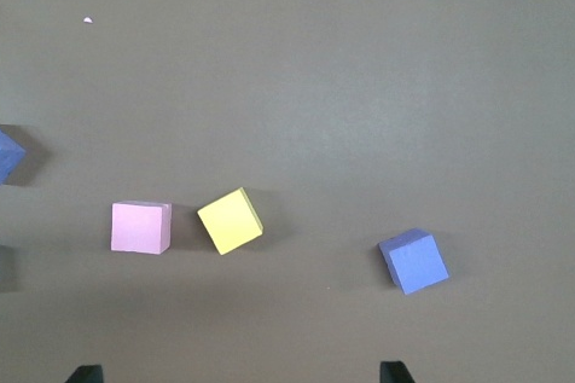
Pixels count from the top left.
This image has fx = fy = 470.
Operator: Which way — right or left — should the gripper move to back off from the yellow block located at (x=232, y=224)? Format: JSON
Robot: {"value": "right"}
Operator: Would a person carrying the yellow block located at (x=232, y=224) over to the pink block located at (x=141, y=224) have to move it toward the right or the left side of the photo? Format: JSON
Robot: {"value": "left"}
